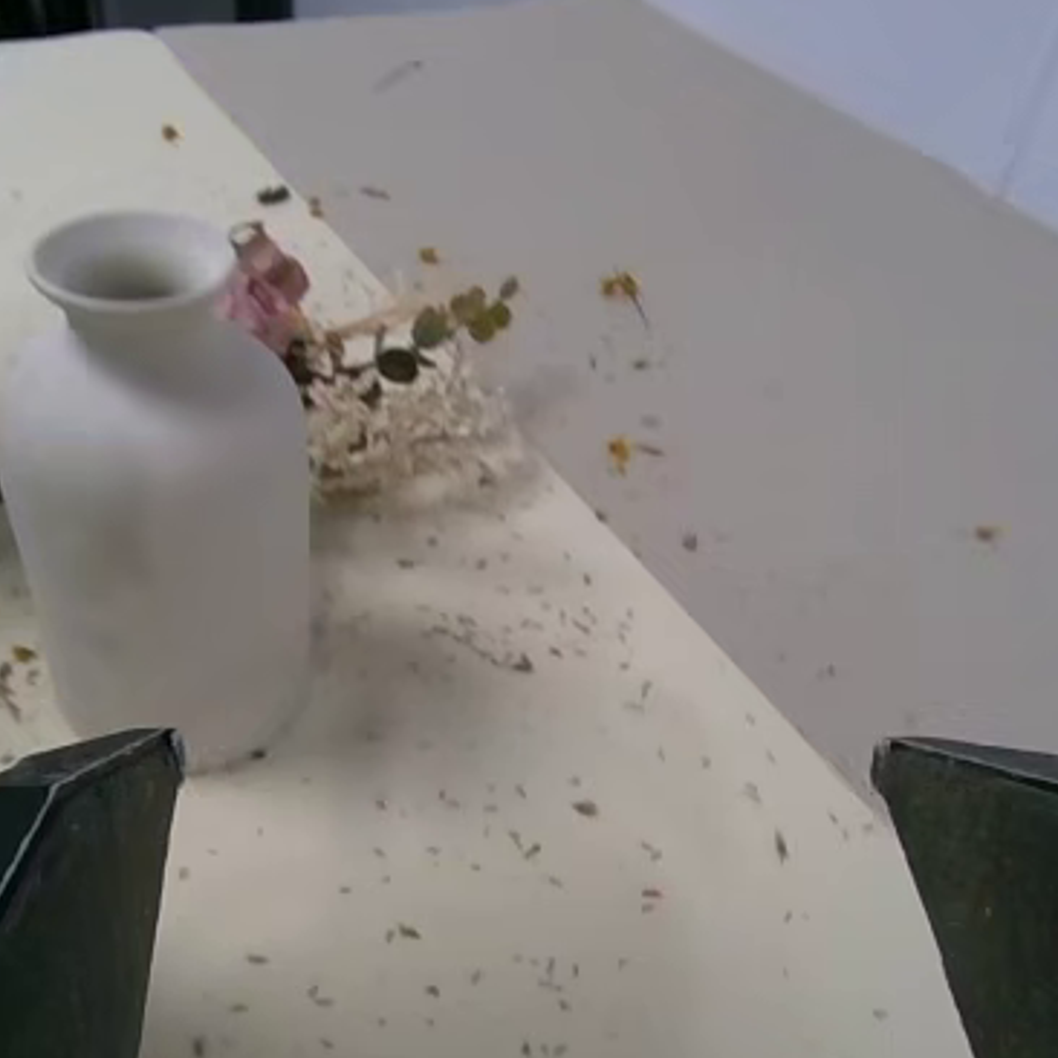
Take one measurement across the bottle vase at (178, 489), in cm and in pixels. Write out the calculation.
Real span: about 7.3 cm
Endpoints: (5, 495), (311, 486)
Span in pixels = sqrt((311 - 5)^2 + (495 - 486)^2) = 306 px
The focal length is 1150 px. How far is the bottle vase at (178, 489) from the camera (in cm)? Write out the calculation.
Distance = focal length * real span / span in pixels = 1150 * 7.3 / 306 = 27.4 cm
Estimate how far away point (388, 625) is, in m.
0.379
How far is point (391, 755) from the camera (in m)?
0.340
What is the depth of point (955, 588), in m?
0.426
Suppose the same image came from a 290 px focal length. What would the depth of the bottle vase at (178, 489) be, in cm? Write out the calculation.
Distance = focal length * real span / span in pixels = 290 * 7.3 / 306 = 6.9 cm
